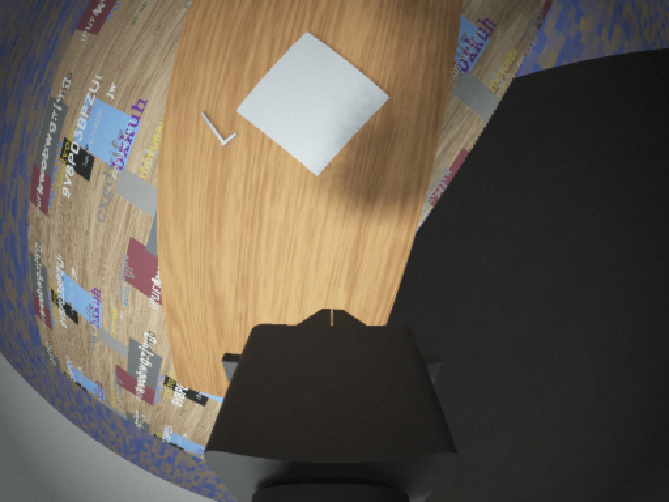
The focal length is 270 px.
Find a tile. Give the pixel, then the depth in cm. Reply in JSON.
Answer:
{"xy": [312, 102], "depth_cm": 23.9}

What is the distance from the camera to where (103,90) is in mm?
219

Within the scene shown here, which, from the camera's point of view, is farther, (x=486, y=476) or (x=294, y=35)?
(x=486, y=476)

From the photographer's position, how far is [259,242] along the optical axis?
0.30m

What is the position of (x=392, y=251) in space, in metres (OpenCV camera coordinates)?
(0.066, 0.001, 0.305)

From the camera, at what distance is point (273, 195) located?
280 millimetres

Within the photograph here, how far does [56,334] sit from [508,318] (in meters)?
0.93

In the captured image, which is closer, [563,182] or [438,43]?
[438,43]

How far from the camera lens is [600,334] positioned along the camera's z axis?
22.3 centimetres

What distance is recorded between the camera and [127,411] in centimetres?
44.1

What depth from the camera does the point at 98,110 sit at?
0.23 metres

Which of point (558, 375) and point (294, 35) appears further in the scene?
point (558, 375)

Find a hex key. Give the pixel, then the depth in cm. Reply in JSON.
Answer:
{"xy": [217, 132], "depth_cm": 24.9}

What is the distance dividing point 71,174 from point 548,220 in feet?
2.61

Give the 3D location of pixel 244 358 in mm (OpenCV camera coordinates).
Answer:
(-29, 35, 80)

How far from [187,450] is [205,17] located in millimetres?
845

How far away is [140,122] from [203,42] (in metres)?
0.12

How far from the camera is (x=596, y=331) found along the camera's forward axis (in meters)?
0.23

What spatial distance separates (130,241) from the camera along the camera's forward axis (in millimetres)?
294
